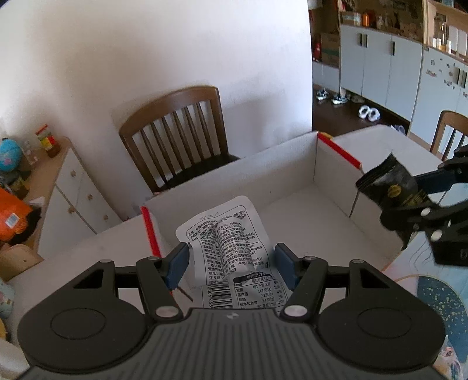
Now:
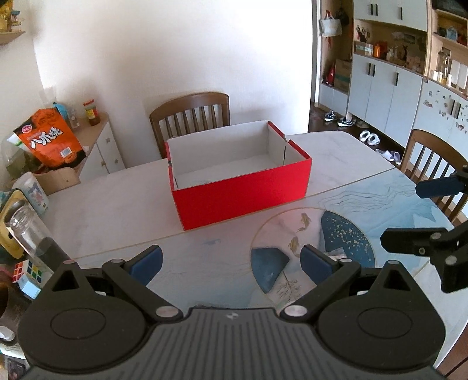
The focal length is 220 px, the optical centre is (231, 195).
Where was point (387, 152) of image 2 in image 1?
[391, 127]
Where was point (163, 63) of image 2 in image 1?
[126, 60]
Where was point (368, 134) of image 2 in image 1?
[367, 109]
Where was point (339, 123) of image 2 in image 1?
[334, 101]
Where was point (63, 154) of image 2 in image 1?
[10, 223]
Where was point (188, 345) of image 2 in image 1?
on the gripper
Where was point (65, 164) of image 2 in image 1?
[16, 236]
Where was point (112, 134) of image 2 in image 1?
[79, 162]
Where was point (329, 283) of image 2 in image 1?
on the gripper
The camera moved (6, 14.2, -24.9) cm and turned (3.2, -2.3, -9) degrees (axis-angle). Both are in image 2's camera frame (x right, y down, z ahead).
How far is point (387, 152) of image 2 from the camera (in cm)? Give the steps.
In image 1: (391, 127)
Lens distortion: too large to triangulate
Depth by eye ≈ 183.6 cm
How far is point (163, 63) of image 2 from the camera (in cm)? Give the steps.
In image 1: (126, 60)
Lens distortion: too large to triangulate
Depth by eye ≈ 95.7 cm
